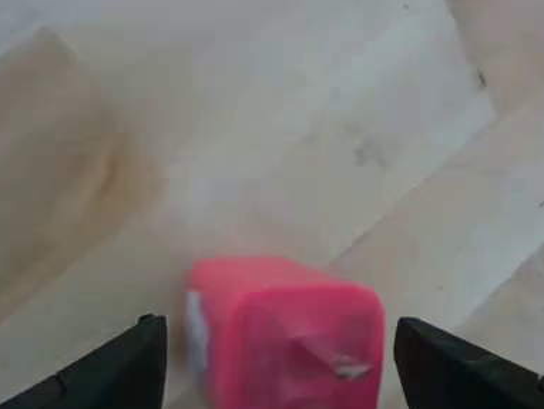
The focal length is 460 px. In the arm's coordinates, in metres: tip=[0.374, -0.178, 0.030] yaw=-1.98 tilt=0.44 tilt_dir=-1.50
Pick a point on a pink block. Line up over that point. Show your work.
Pink block: at (284, 321)
Where the gripper would land: (284, 336)
Gap right in the picture ≈ -0.010 m
Gap up in the picture ≈ 0.010 m
Picture right, in the arm's axes = (cos(yaw), sin(yaw)) = (cos(-1.98), sin(-1.98)) = (-0.398, -0.917)
Picture up, in the arm's axes = (-sin(yaw), cos(yaw)) = (0.917, -0.398)
Move = gap right × picture right + gap up × picture up = -0.010 × (-0.398, -0.917) + 0.010 × (0.917, -0.398) = (0.013, 0.005) m
Goal = tip + move = (0.374, -0.178) + (0.013, 0.005) = (0.387, -0.173) m
Length of the move = √(0.013² + 0.005²) = 0.014 m
Lined up before moving (within 0.02 m)? 0.014 < 0.02, so yes
